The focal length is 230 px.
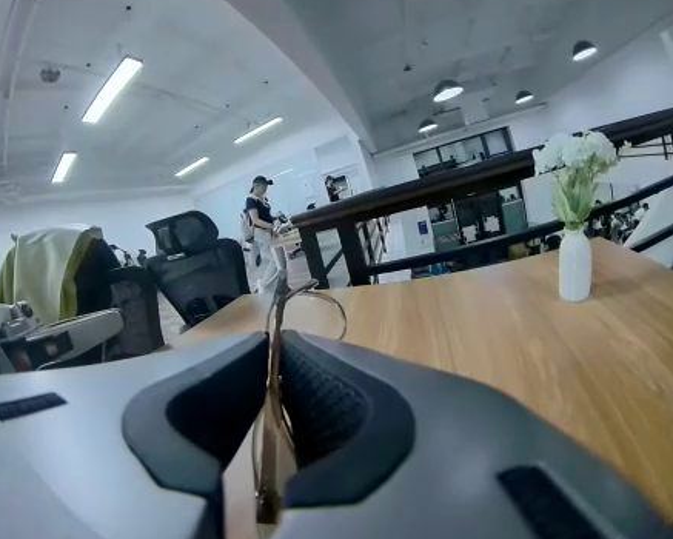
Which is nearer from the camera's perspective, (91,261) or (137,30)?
(91,261)

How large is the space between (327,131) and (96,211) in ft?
18.472

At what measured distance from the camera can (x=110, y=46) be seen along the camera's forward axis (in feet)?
3.500

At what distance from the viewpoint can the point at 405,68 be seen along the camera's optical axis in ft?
10.879

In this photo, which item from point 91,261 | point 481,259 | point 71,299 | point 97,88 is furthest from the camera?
point 97,88

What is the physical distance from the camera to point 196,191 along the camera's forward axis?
5071 mm

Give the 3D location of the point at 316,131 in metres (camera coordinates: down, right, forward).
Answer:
(-3.037, -0.338, 4.568)

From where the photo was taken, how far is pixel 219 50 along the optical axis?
2094 mm

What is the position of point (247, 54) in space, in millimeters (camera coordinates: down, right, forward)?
(-3288, -1222, 2418)

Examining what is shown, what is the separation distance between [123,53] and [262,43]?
2.046 meters

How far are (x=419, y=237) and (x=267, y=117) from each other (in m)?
5.092

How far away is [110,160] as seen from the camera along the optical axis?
322.7cm

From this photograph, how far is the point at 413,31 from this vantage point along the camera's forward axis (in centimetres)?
242.5

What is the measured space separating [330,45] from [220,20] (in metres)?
1.594

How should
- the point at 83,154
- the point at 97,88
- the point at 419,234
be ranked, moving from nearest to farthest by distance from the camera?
the point at 97,88 < the point at 83,154 < the point at 419,234

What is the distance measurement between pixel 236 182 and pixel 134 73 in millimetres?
3805

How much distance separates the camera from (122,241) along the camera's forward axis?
12.658 ft

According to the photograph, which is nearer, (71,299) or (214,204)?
(71,299)

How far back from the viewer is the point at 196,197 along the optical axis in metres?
5.092

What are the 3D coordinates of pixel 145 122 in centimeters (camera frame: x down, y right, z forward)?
(-269.5, -354.1, 281.8)

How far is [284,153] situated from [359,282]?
491.3 cm

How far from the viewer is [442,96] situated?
9.822 ft

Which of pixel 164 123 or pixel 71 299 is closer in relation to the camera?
pixel 71 299
